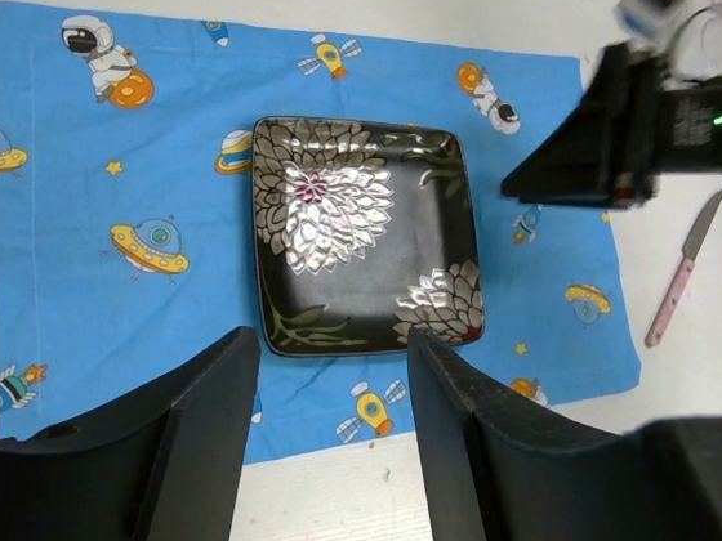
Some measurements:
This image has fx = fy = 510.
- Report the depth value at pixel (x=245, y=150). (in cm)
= 40.8
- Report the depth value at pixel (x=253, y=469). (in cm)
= 36.8
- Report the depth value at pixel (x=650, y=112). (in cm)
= 32.7
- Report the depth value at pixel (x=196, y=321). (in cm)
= 37.0
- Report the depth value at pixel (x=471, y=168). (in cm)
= 48.4
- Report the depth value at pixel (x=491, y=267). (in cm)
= 47.2
